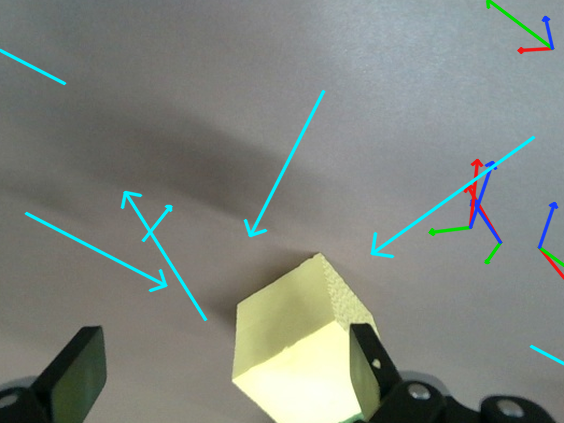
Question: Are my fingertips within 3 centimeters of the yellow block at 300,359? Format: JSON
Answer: {"value": false}

